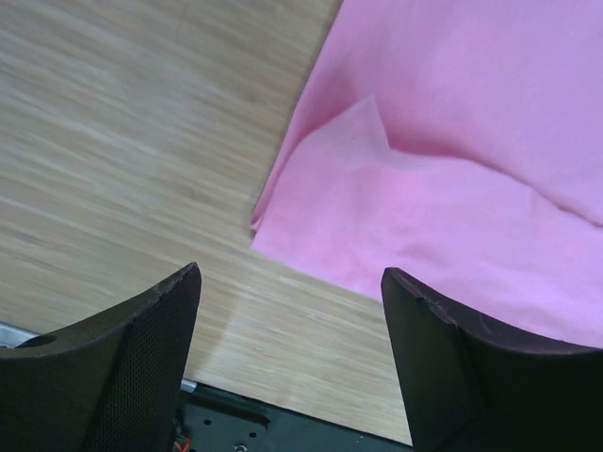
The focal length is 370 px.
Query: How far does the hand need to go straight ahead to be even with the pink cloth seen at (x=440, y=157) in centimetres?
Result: 9.3 cm
